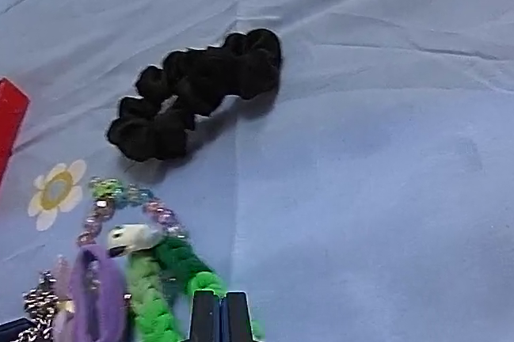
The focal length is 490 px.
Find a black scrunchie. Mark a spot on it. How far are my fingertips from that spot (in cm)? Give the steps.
Where the fingertips would meet: at (216, 314), depth ≈ 12.9 cm
Black scrunchie: at (243, 66), depth ≈ 20.4 cm
Ahead = object depth − fingertip depth = 20.4 − 12.9 = 7.5 cm
Right of the fingertips ≈ 1.2 cm
Down from the fingertips ≈ -8.5 cm
Total distance = √(ahead² + right² + down²) = √(7.5² + 1.2² + (-8.5)²) = 11.4 cm
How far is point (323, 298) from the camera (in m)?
0.15
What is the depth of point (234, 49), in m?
0.22
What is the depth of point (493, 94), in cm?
15.3
